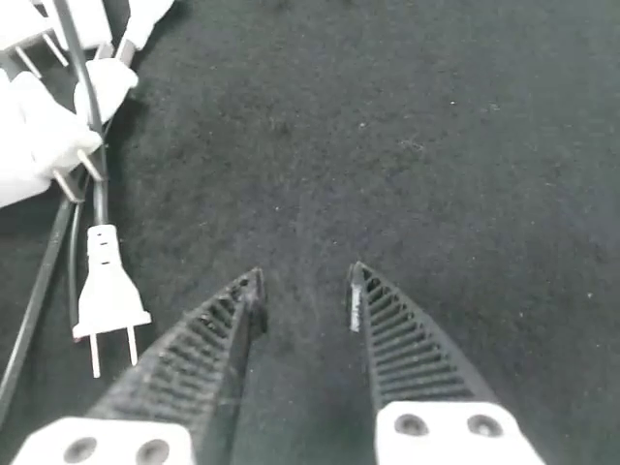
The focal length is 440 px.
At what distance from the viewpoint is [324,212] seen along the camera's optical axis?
0.607 ft

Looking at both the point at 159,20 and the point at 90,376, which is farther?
the point at 159,20

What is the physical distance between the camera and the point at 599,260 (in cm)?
19.1

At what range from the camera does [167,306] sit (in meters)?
0.166

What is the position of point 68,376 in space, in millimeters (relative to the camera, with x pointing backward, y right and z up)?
(-155, -83, -53)

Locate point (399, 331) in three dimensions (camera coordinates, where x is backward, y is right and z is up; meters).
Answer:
(-0.104, 0.022, -0.025)

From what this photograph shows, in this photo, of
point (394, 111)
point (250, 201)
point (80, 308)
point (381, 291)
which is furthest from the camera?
point (394, 111)

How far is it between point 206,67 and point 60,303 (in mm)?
117

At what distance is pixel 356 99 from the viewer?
20.4 centimetres

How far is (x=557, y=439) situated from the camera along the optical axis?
166mm

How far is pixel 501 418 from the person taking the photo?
7.7 cm

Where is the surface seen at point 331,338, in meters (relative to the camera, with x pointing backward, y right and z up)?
(-0.169, 0.010, -0.043)

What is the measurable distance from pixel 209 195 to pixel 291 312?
5.9cm

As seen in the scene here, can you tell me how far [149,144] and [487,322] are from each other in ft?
0.515

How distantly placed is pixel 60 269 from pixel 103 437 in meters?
0.111

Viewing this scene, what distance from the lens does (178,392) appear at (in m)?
0.087

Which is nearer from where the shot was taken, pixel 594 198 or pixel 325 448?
pixel 325 448

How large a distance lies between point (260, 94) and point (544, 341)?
0.522 ft

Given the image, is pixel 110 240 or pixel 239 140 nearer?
pixel 110 240

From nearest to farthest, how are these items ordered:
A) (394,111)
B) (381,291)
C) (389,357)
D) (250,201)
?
(389,357) < (381,291) < (250,201) < (394,111)

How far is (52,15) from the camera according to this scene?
0.594ft

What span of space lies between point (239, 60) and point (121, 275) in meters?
0.111

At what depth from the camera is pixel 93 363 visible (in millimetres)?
157
